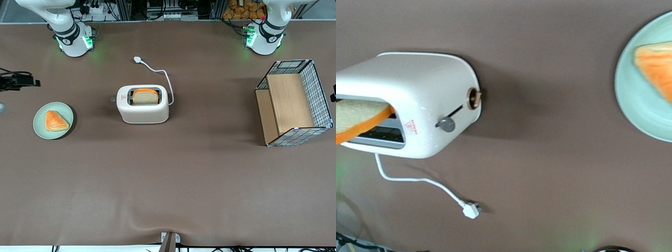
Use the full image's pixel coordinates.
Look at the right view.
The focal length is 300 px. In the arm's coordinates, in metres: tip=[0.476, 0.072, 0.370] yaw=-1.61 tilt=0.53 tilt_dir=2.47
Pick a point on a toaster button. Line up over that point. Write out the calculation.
Toaster button: pixel (446, 124)
Spot straight below the gripper: (612, 59)
Error right in the image: about -0.208 m
Error up in the image: about -0.069 m
Image right, in the arm's axes = (cos(yaw), sin(yaw)) = (cos(-1.61), sin(-1.61)) = (-0.039, -0.999)
Image up, in the arm's axes = (-sin(yaw), cos(yaw)) = (0.999, -0.039)
Move = error right * image right + error up * image up = -0.208 * (-0.039, -0.999) + (-0.069) * (0.999, -0.039) = (-0.061, 0.210) m
New position = tip + move = (0.476, 0.072) + (-0.061, 0.210) = (0.415, 0.282) m
Distance to move = sqrt((-0.061)^2 + 0.210^2) = 0.219 m
Already lined up (within 0.02 m)? 0.219 >= 0.02, so no
